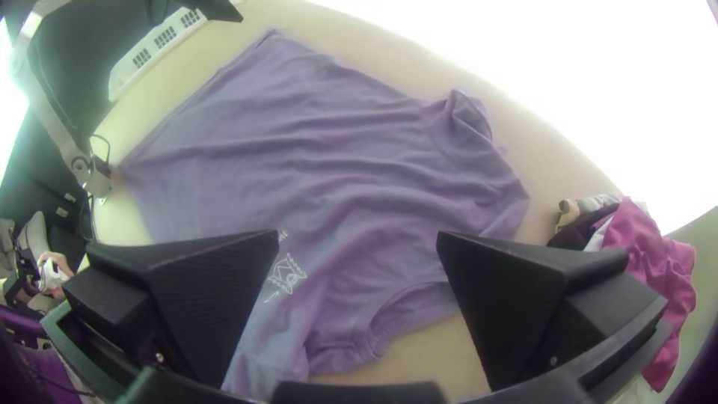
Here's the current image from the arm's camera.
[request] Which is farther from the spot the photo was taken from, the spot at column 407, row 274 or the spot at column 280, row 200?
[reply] The spot at column 280, row 200
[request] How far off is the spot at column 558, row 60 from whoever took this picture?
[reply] About 43.7 cm
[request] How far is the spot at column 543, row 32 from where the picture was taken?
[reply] About 44.5 cm
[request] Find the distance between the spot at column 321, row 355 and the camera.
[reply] About 23.7 cm
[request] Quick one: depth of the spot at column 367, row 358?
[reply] About 23.4 cm
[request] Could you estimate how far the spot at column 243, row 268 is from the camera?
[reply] About 7.6 cm
